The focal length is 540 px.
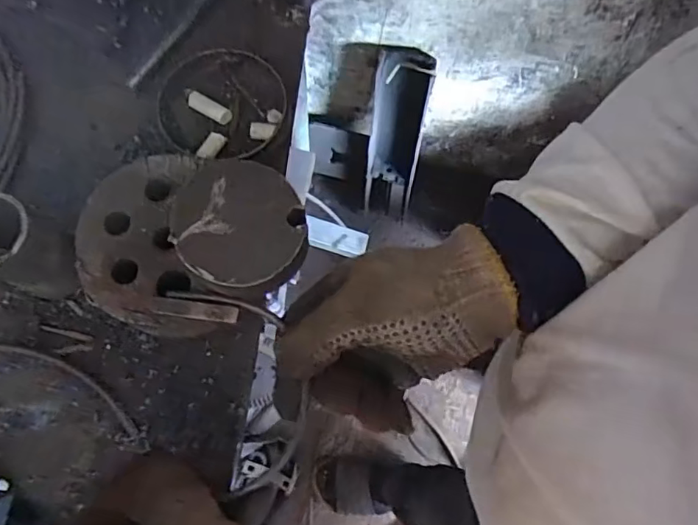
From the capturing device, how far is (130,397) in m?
0.337

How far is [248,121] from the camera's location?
388 mm

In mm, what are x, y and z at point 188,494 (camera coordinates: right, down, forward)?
(-75, 108, 251)

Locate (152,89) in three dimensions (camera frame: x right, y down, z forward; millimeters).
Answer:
(-142, -125, 390)

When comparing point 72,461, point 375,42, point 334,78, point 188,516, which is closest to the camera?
point 188,516

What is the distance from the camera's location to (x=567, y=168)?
0.291 metres

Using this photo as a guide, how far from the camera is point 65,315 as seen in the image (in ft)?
1.150

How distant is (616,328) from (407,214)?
1.066 metres

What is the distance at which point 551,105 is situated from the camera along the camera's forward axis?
3.449ft

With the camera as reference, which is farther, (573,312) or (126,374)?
(126,374)

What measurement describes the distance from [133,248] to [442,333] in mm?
186

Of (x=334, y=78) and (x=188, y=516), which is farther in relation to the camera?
(x=334, y=78)

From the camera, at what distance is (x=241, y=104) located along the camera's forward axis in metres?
0.391

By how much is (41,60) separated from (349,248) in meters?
0.705

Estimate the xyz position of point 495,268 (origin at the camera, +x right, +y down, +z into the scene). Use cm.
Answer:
(7.6, 0.3, 28.0)

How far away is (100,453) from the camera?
1.072 ft

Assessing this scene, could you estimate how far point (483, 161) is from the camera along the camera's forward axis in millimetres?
1247

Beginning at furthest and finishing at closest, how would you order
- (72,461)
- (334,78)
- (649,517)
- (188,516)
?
(334,78), (72,461), (188,516), (649,517)

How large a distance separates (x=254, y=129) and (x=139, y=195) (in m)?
0.098

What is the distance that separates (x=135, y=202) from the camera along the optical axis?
327mm

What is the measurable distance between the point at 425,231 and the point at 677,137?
1.045m

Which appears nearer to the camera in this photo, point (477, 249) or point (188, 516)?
point (188, 516)

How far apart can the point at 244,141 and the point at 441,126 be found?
2.764ft
